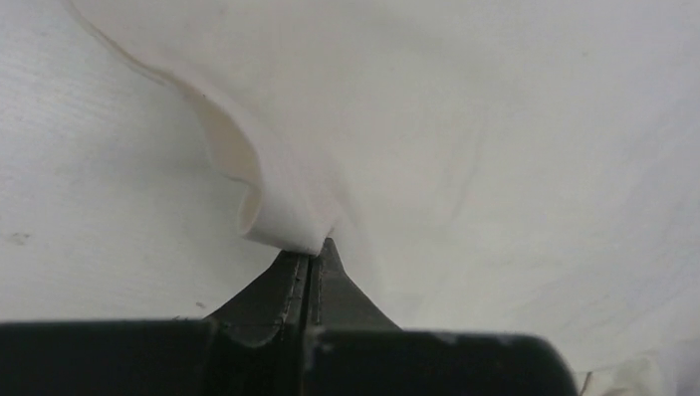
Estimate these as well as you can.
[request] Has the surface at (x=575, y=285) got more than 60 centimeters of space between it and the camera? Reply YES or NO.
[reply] NO
